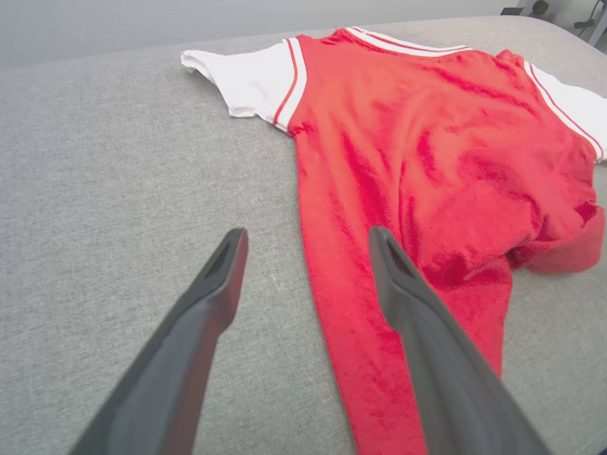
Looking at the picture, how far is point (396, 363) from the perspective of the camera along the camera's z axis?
0.170m

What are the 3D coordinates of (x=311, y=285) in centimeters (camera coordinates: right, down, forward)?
(0.5, 3.5, 19.0)

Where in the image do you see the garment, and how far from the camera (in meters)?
(429, 157), 0.241 meters

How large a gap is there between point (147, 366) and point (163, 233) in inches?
5.80

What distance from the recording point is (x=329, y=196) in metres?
0.223

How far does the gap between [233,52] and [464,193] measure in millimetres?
278

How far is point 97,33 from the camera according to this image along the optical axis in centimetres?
46.8

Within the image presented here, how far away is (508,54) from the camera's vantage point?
0.341 metres

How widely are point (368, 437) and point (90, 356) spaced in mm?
146

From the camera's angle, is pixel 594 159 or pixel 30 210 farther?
pixel 594 159

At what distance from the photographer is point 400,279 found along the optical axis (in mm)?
84

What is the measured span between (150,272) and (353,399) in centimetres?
13.3

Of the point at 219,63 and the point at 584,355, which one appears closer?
the point at 584,355

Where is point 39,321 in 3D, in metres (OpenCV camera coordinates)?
(-0.143, 0.051, 0.160)

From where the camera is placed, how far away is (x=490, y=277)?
0.200m

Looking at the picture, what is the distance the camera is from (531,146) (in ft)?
0.841

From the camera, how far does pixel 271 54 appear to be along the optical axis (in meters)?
0.316

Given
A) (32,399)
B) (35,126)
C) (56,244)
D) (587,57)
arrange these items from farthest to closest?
(587,57), (35,126), (56,244), (32,399)
